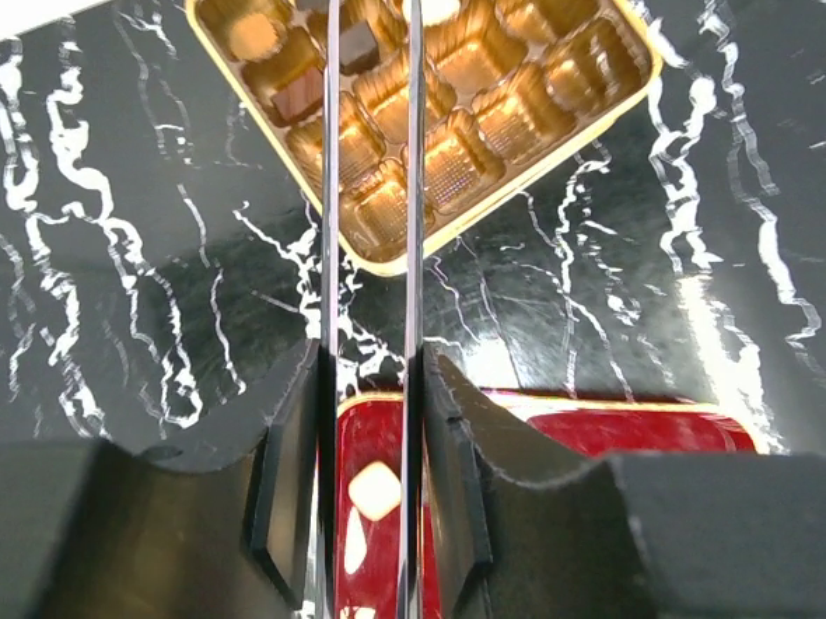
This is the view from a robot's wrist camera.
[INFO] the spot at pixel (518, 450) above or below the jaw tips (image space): below
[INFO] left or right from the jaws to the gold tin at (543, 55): right
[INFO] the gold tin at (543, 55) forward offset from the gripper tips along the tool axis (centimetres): 18.5
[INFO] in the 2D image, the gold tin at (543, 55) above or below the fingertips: above
